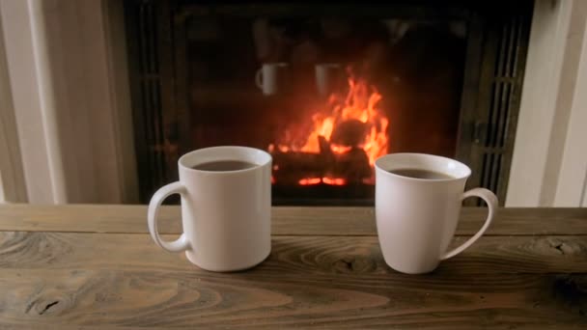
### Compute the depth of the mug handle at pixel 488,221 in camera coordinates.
0.58 m

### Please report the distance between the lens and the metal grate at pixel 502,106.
1.14 m

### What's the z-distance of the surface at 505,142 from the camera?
1.16 m

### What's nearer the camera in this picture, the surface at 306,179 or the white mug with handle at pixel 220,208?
The white mug with handle at pixel 220,208

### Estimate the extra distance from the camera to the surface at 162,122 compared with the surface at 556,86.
0.18 m

